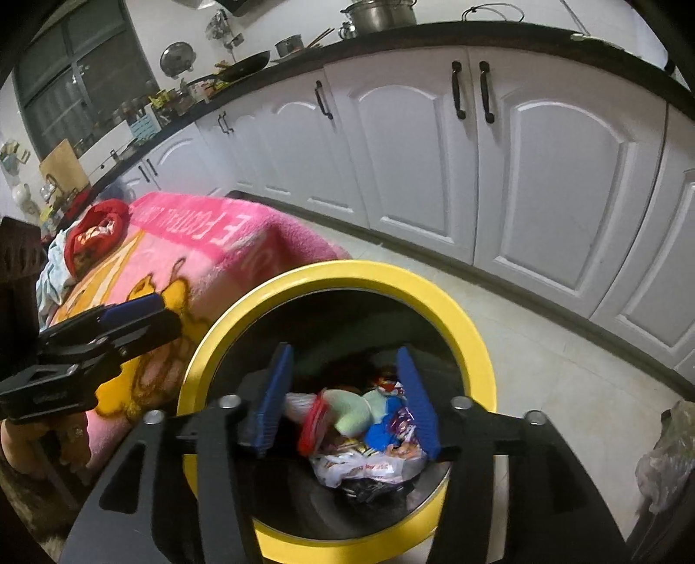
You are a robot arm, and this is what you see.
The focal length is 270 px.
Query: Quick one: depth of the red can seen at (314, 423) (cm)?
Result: Somewhere near 30.0 cm.
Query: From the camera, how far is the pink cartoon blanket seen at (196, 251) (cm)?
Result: 27.3 cm.
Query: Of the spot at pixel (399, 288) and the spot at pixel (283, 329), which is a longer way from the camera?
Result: That's the spot at pixel (283, 329).
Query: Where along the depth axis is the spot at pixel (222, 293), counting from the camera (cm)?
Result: I'd estimate 26.7 cm.
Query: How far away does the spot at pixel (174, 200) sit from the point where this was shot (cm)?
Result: Approximately 47.1 cm.
